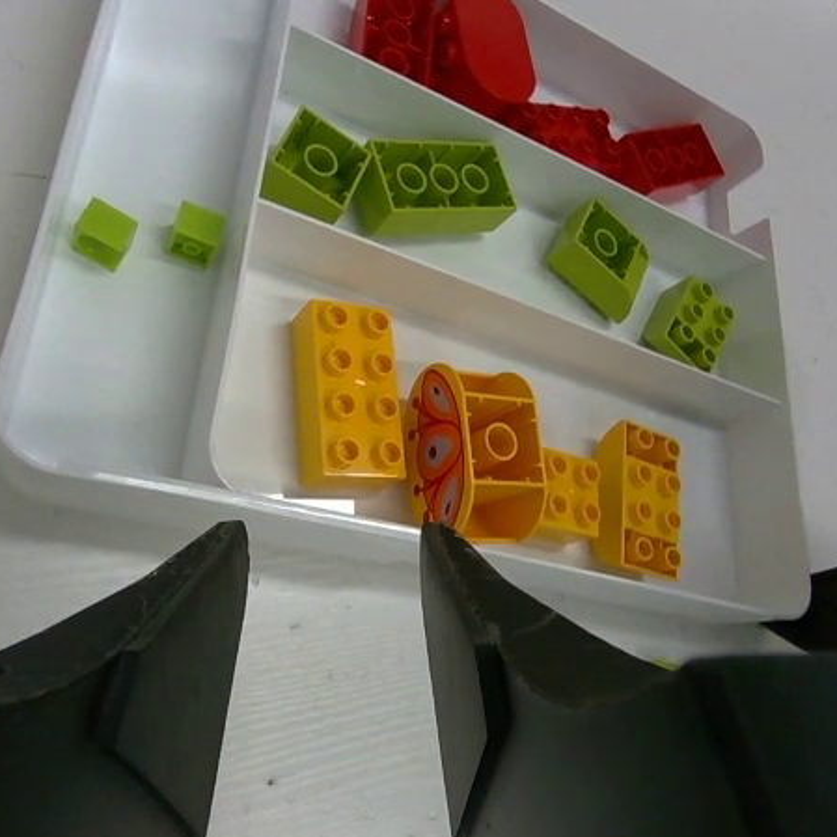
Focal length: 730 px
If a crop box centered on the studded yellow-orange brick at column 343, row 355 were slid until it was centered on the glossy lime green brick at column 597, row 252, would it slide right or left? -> Right
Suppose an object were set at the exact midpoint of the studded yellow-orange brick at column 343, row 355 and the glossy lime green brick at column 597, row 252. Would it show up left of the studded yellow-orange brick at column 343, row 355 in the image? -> No
